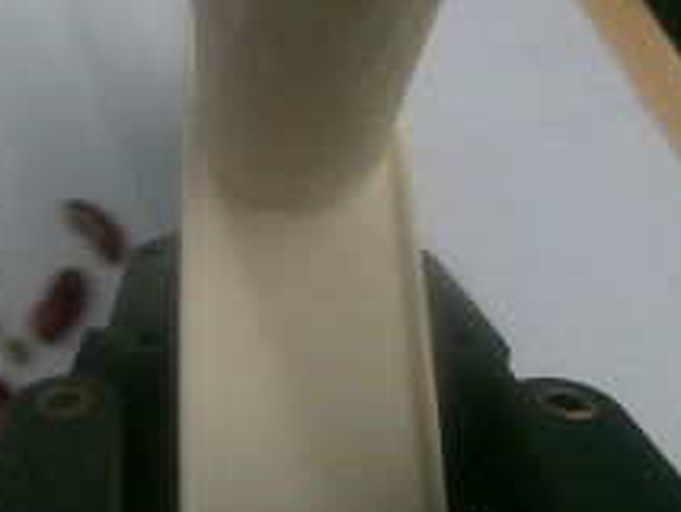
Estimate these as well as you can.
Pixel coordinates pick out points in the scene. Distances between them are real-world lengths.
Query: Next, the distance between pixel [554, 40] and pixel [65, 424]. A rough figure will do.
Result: Roughly 10 in.
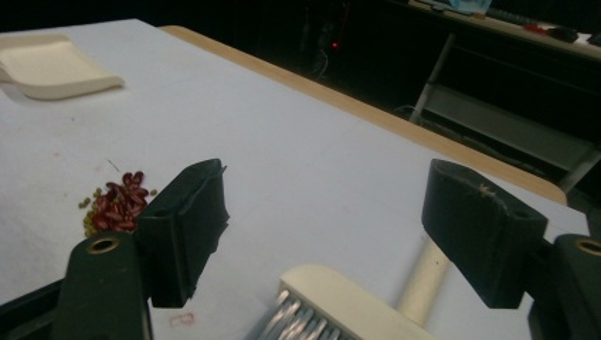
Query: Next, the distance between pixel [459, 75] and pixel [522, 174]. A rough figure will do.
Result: Roughly 49 in.
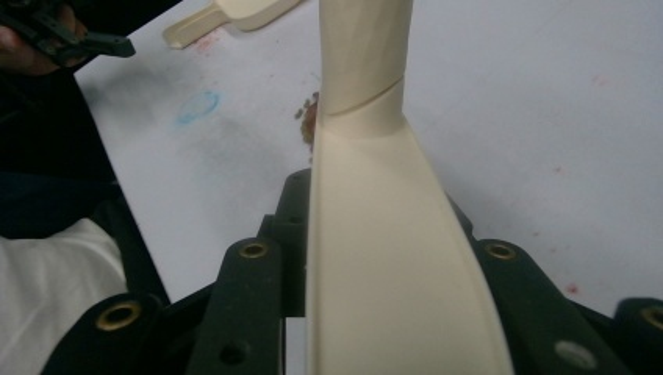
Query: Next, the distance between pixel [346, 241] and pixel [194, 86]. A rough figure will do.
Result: Roughly 14 in.
